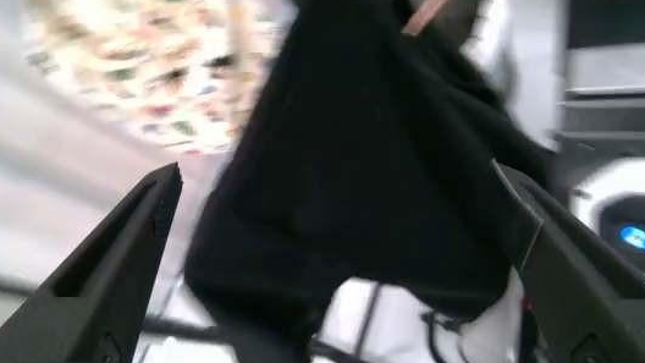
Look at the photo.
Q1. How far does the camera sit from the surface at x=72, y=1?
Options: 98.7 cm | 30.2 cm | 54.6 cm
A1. 54.6 cm

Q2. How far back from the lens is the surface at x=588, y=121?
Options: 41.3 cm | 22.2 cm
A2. 41.3 cm

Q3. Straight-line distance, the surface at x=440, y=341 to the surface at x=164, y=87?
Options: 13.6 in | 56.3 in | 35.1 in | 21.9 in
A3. 35.1 in

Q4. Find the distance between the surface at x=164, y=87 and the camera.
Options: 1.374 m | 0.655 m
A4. 0.655 m

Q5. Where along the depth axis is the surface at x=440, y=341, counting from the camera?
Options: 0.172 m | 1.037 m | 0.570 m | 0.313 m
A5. 1.037 m

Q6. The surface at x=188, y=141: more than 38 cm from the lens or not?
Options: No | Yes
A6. Yes

